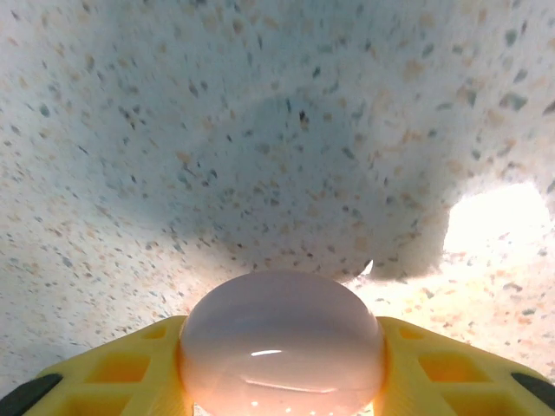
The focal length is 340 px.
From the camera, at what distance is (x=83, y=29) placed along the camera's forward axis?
84 millimetres

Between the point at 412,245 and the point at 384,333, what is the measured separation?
0.026 meters

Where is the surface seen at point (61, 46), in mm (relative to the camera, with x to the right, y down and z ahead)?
(-57, -43, 88)

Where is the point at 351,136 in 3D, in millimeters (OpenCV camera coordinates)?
(18, -18, 82)

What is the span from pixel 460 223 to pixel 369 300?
37mm

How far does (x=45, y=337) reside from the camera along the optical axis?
0.171m

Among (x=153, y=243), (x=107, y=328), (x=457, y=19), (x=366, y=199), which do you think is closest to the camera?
(x=457, y=19)

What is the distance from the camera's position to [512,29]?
64 millimetres

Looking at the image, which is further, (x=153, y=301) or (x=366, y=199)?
(x=153, y=301)

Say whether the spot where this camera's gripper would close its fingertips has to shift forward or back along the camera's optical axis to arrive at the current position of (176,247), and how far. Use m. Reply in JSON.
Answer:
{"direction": "forward", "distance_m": 0.023}

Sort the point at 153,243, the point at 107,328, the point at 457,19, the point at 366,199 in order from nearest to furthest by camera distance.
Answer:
the point at 457,19, the point at 366,199, the point at 153,243, the point at 107,328

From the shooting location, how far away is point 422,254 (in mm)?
94

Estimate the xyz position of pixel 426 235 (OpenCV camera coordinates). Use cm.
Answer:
(4.0, 0.6, 9.1)

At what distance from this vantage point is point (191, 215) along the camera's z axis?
0.107 meters

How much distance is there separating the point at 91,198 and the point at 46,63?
0.137ft

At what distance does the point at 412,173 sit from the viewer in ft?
0.274

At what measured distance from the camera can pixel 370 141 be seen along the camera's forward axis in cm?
8.2

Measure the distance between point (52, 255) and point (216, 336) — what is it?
10.1 centimetres

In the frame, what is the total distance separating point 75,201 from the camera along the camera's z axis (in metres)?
0.116

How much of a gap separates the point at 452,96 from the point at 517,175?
0.025 metres

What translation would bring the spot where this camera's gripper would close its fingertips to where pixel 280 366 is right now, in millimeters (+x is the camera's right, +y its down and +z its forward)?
(-1, -4, -25)

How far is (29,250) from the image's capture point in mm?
136

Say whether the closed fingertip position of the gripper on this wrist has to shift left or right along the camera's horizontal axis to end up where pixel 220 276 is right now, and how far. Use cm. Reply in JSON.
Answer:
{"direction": "left", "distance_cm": 2.1}

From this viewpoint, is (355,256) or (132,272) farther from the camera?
(132,272)

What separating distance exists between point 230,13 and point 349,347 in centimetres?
7.6

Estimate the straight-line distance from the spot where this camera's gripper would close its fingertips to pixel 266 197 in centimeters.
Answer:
3.9

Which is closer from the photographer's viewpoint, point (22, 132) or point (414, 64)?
point (414, 64)
